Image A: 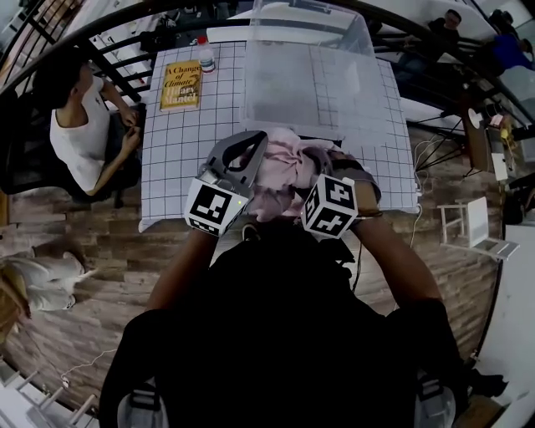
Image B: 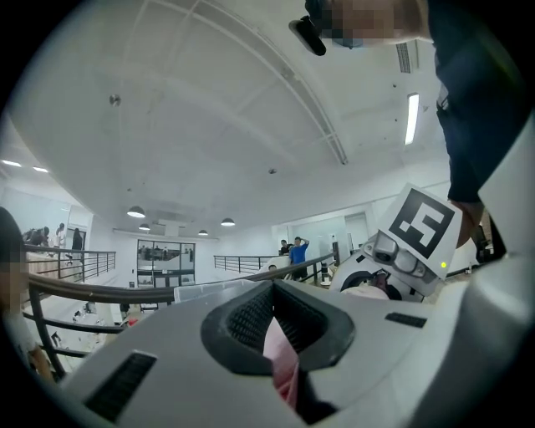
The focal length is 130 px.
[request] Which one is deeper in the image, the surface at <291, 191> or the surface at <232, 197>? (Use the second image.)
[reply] the surface at <232, 197>
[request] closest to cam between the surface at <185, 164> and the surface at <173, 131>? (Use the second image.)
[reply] the surface at <173, 131>
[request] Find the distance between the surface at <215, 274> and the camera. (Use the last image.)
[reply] 7.16 m
